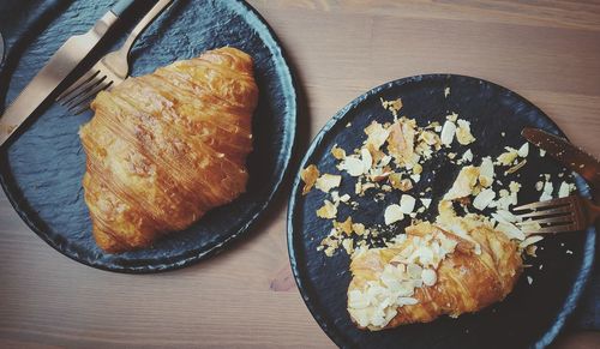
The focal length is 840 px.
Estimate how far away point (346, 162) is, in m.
0.587
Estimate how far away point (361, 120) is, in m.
0.591
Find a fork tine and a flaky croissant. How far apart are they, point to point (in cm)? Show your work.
Fork tine: pixel (544, 204), depth: about 57.2 cm
Flaky croissant: pixel (167, 148), depth: about 54.3 cm
Offset in the image plane: about 25.4 cm
Depth offset = 57.2 - 54.3 = 2.9 cm
Straight-line distance = sqrt(offset in the image plane^2 + depth offset^2) = sqrt(25.4^2 + 2.9^2) = 25.6 cm
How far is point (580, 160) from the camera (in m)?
0.566
